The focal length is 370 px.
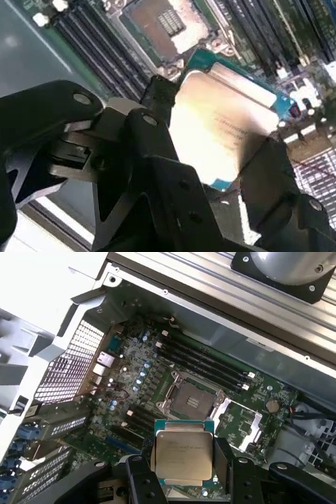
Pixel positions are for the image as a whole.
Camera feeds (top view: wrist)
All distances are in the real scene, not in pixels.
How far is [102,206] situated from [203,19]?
0.23m

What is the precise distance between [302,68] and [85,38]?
0.18 m

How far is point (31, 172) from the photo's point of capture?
99mm

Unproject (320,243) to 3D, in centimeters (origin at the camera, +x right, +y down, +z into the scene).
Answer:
(3.9, 3.0, 9.0)

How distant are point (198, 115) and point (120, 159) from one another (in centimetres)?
4.4

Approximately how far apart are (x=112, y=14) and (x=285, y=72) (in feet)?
0.48

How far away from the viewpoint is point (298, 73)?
304 mm

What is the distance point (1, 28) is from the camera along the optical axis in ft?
0.90

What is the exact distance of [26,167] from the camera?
0.09 meters

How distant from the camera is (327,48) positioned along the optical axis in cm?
29.9

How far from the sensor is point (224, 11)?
295 millimetres

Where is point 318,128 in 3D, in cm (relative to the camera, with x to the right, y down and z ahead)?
(14.1, 0.2, 33.7)

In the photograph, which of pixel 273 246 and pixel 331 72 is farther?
pixel 331 72

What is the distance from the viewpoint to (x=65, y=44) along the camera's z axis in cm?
31.8

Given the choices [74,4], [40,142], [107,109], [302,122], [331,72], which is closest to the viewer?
[40,142]

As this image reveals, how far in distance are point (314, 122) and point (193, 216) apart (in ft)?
0.96

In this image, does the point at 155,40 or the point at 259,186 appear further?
the point at 155,40

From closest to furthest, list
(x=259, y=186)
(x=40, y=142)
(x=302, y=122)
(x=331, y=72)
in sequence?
(x=40, y=142) → (x=259, y=186) → (x=331, y=72) → (x=302, y=122)

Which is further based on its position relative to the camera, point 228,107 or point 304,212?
point 228,107

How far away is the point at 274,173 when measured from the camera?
13.4 cm

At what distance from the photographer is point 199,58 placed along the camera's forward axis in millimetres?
133

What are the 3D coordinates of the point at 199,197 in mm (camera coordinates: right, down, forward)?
(7, 16, 84)

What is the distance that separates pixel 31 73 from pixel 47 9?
0.05m
